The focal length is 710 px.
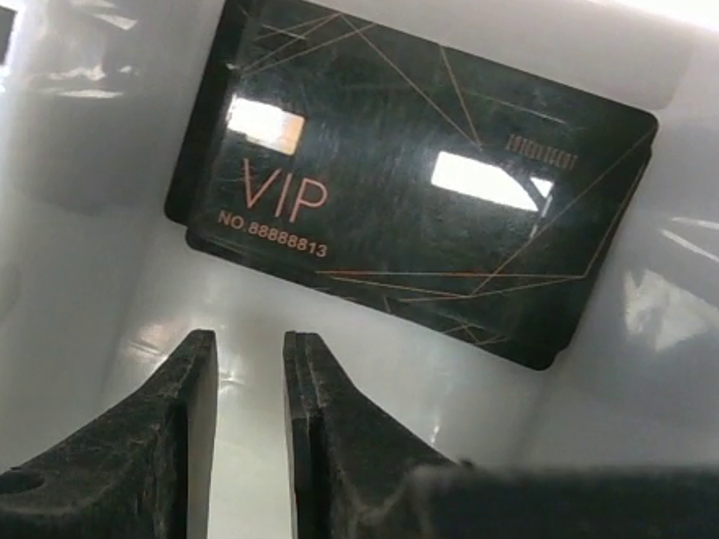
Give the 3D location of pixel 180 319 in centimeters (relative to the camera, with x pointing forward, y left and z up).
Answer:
(16.1, 4.2, -1.2)

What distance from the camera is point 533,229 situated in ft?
0.50

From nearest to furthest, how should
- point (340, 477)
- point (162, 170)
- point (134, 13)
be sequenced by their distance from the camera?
point (340, 477) < point (134, 13) < point (162, 170)

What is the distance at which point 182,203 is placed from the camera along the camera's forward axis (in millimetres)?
153

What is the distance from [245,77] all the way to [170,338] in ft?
0.20

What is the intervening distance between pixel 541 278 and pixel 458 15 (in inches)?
2.24

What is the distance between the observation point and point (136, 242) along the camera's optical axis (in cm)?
14.7

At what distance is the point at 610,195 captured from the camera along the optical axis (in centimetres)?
15.0

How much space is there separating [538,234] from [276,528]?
0.308 ft

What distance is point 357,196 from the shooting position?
0.15 metres

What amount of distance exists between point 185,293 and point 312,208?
3.6 cm

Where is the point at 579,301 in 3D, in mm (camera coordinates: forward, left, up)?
(154, -46, -7)

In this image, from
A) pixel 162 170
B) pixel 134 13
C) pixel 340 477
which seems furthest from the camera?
pixel 162 170

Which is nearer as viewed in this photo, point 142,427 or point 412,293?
point 142,427

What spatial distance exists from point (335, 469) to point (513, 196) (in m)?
0.09

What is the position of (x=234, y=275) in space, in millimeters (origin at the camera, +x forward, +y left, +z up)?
(158, 29, -1)

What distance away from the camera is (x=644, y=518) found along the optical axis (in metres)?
0.03

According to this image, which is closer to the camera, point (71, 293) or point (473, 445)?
point (71, 293)

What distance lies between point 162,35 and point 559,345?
10.2 cm

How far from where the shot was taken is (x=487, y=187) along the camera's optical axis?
5.93 inches

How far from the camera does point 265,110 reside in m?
0.15

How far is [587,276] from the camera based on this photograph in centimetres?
15.3

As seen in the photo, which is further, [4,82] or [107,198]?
[107,198]
